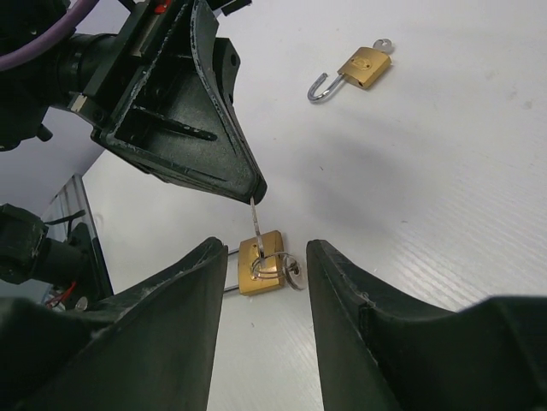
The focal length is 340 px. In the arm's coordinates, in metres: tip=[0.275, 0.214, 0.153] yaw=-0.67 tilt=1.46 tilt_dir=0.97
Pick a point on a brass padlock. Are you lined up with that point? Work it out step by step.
Brass padlock: at (365, 66)
Spot straight below the gripper: (375, 317)
Error right in the picture ≈ 0.039 m (as if seen from straight overhead; perspective puts the point's pixel left of the landing spot)
Error up in the picture ≈ 0.257 m
Picture right, in the arm's axes = (cos(yaw), sin(yaw)) = (cos(-0.67), sin(-0.67)) = (0.784, -0.621)
Picture up, in the arm's axes = (-sin(yaw), cos(yaw)) = (0.621, 0.784)
Move = error right × picture right + error up × picture up = 0.039 × (0.784, -0.621) + 0.257 × (0.621, 0.784) = (0.190, 0.177) m
New position = tip + move = (0.275, 0.214) + (0.190, 0.177) = (0.465, 0.391) m
Length of the move = √(0.190² + 0.177²) = 0.260 m
Lined up (within 0.02 m)? 0.260 ≥ 0.02, so no
